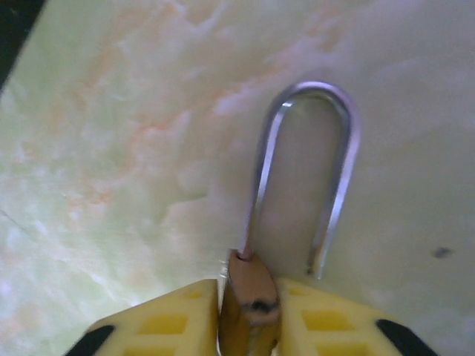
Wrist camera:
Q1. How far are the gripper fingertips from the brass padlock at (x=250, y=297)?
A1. 1.8 cm

